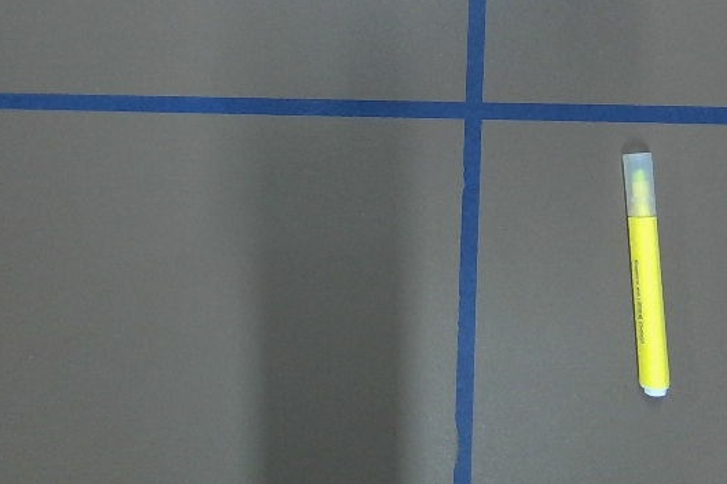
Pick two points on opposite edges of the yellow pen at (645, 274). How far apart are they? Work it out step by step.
True size: about 13.4 cm
Edge pixels: (636, 152), (655, 397)
Size in the image = sqrt((655 - 636)^2 + (397 - 152)^2) = 246 px
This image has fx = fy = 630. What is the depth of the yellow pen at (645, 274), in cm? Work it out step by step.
Depth = focal length * true size / size in the image = 630 * 13.4 / 246 = 34.3 cm
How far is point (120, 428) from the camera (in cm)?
38.2
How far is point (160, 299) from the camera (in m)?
0.383
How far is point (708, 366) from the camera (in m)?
0.357
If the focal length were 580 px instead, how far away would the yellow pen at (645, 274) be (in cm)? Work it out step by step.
Depth = focal length * true size / size in the image = 580 * 13.4 / 246 = 31.6 cm
